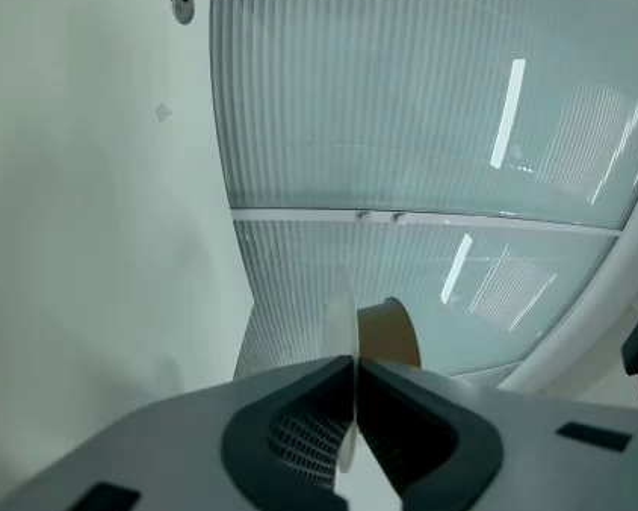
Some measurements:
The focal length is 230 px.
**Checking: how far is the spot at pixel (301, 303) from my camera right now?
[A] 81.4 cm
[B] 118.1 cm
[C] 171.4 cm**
A

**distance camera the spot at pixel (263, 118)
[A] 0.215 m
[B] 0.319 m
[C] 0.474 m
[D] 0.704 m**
C

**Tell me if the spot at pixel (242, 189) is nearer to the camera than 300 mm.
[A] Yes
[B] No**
B

